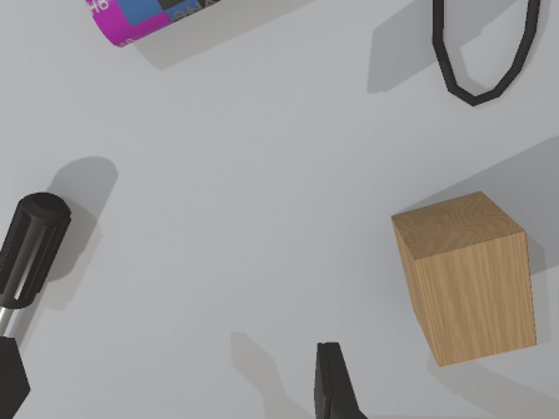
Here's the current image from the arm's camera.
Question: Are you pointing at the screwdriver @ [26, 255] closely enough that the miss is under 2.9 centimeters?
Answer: No.

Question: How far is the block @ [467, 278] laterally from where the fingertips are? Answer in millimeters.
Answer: Right by 99 millimeters.

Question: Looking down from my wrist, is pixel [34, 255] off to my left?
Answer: Yes.

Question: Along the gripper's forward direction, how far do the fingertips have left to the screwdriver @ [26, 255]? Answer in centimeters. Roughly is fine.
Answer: 6 centimeters.

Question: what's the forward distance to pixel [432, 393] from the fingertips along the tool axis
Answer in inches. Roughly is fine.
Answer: 3 inches.

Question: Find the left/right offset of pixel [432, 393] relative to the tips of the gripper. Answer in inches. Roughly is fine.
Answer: Right by 4 inches.

